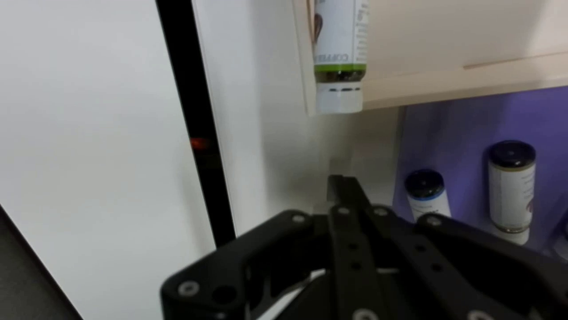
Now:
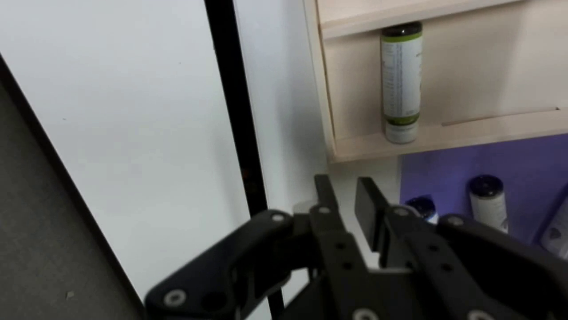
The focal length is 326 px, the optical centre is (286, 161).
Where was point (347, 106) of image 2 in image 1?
hidden
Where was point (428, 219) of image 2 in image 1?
[432, 199]
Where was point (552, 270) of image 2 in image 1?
on the gripper
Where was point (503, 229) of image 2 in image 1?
[527, 211]
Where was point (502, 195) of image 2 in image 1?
[533, 167]
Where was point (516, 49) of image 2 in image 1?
out of view
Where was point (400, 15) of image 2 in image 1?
out of view
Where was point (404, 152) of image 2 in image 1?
[411, 100]
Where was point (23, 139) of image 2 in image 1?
out of view
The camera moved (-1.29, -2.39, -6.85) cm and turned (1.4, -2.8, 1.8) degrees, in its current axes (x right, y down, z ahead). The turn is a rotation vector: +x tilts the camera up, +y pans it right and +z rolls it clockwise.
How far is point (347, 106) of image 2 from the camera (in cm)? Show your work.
Match in image 1: hidden, so can't triangulate
Depth ≈ 24.2 cm
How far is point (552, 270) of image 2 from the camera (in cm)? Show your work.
Match in image 1: it moves with the camera, so can't triangulate
Depth ≈ 9.5 cm
